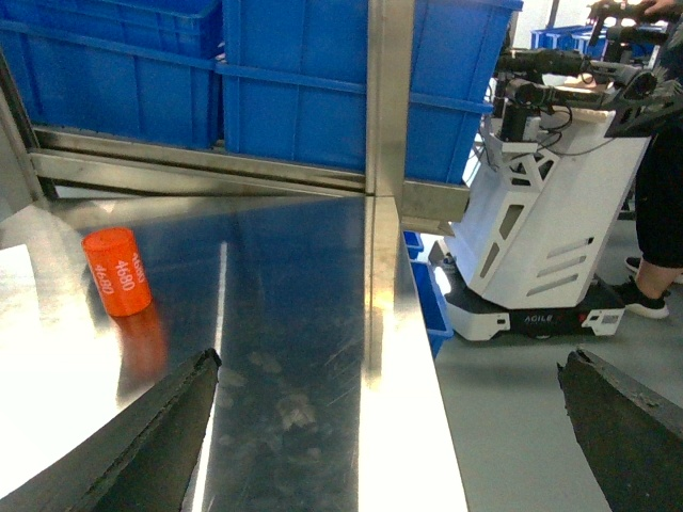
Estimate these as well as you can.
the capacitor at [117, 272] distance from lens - 42.5 cm
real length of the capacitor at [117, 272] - 9.5 cm
